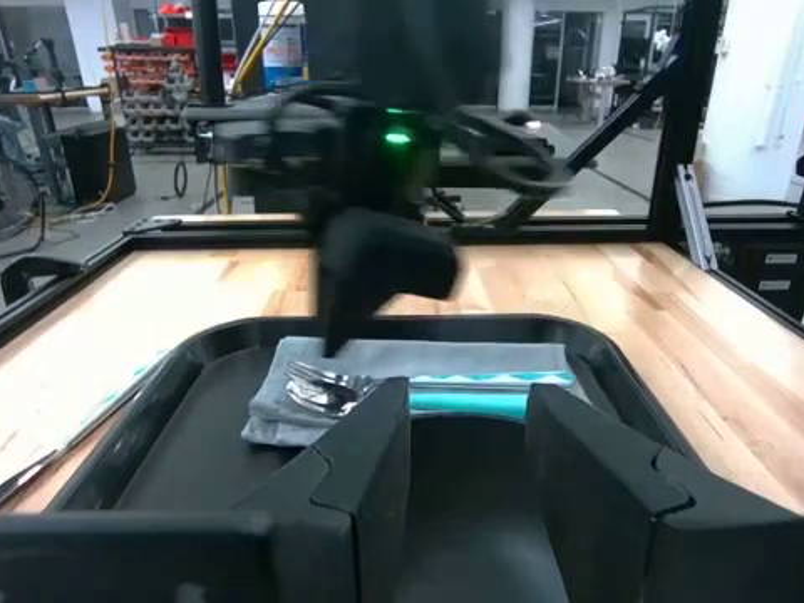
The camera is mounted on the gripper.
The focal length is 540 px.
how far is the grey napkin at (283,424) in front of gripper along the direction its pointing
0.215 meters
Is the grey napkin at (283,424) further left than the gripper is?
yes
